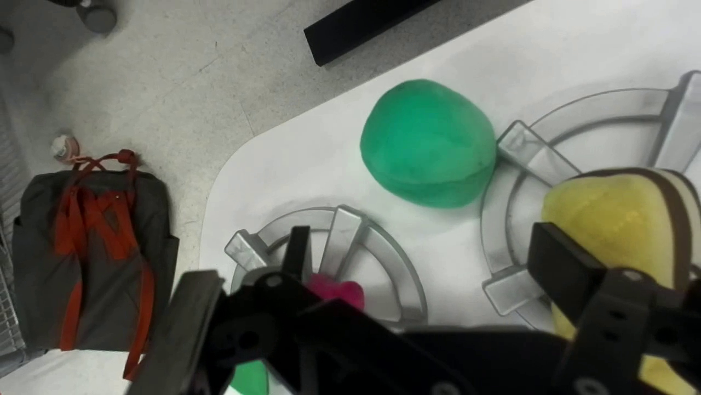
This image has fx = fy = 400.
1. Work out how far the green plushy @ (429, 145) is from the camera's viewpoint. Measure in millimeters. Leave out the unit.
167
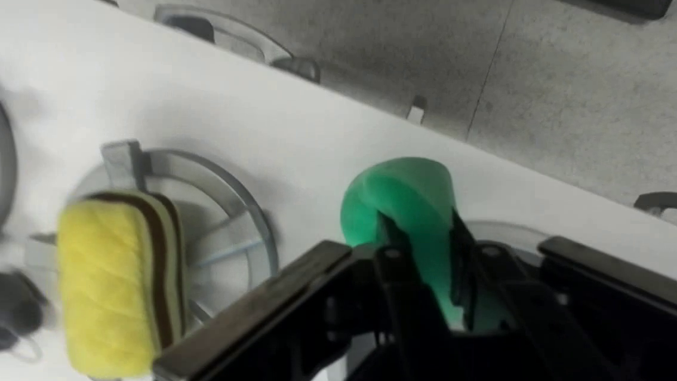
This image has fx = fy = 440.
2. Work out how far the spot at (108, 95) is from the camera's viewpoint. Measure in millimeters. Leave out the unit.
242
